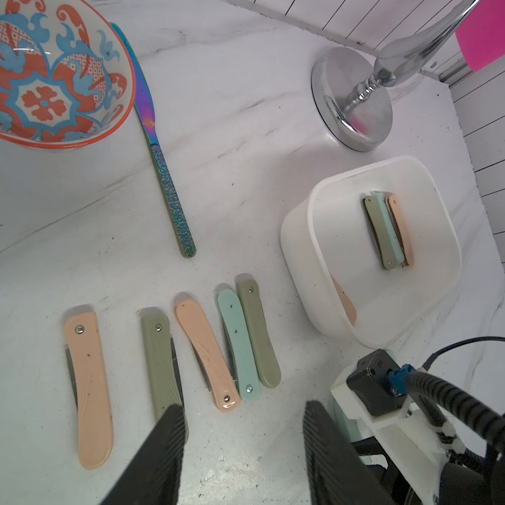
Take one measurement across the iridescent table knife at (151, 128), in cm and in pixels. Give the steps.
Actual span ≈ 21.6 cm
Edges: (123, 33), (189, 257)
Span in the image = √((189 − 123)² + (257 − 33)²) = 234 px
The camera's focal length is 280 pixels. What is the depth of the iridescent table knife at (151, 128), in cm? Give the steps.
Depth = focal length × actual span ÷ span in the image = 280 × 21.6 ÷ 234 = 25.8 cm
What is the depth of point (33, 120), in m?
0.218
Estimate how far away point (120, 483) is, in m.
0.062
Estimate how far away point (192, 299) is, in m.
0.247
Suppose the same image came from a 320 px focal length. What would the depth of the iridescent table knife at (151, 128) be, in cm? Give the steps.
Depth = focal length × actual span ÷ span in the image = 320 × 21.6 ÷ 234 = 29.5 cm
